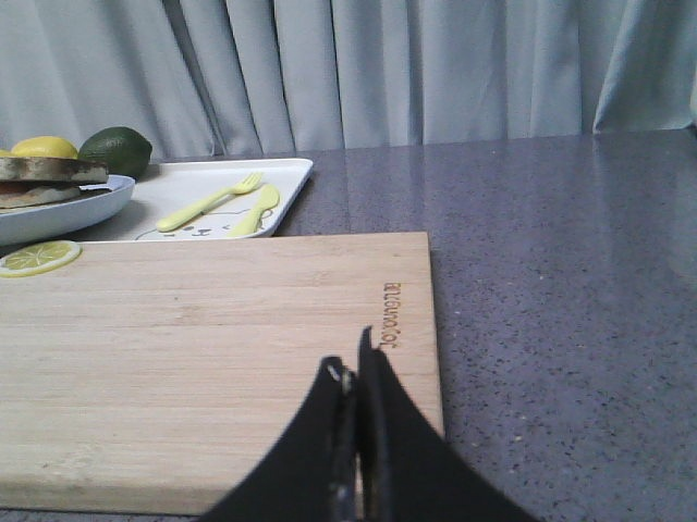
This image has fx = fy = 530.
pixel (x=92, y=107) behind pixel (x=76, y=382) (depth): 0.518 m
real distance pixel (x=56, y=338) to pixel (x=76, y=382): 0.051 m
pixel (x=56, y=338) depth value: 0.301 m
